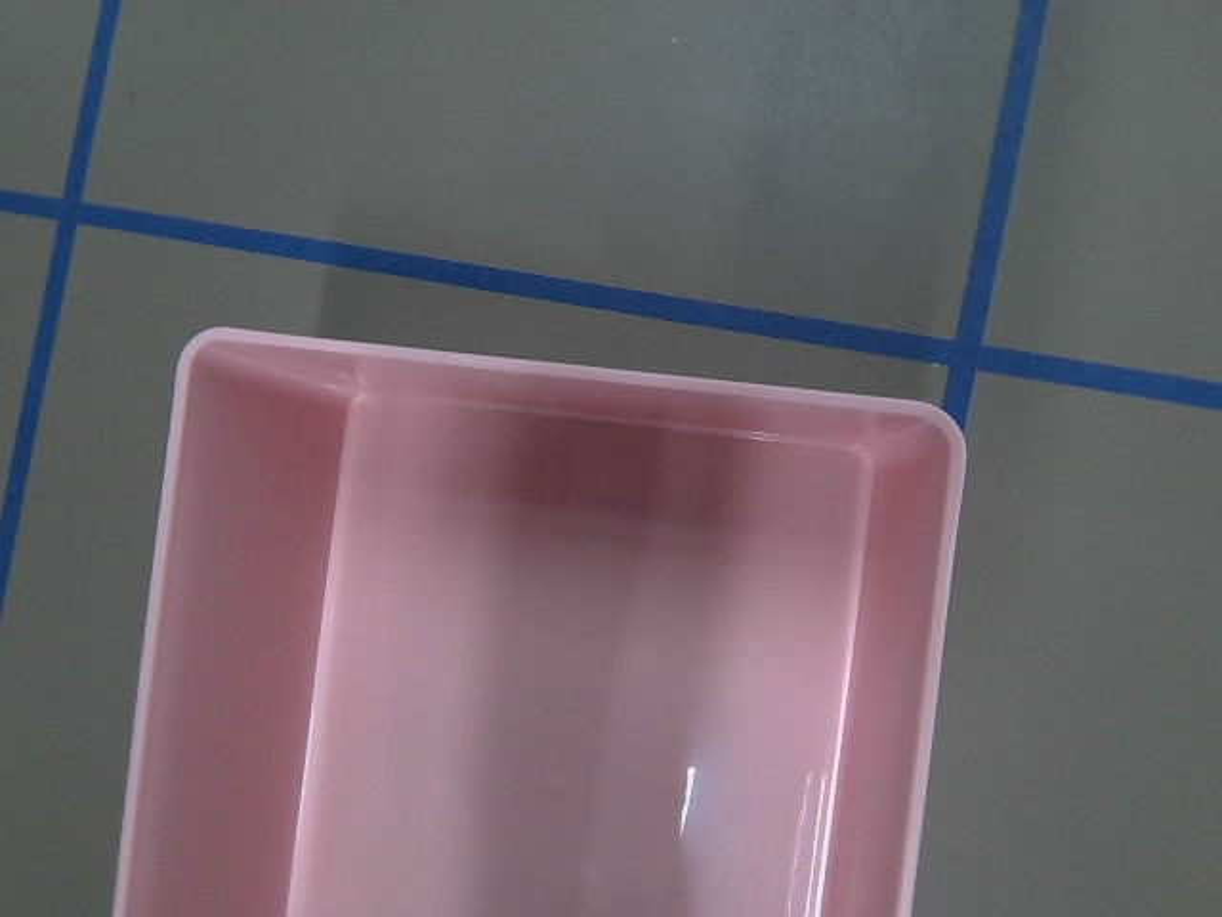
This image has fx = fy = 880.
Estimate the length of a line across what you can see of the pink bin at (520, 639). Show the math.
Physical size ≈ 24.7 cm
Opposite edges: (149, 620), (935, 702)
Size in the image = sqrt((935 - 149)^2 + (702 - 620)^2) = 790 px
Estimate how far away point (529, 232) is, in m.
0.377
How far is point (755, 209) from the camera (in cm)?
36.2
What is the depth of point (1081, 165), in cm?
34.3
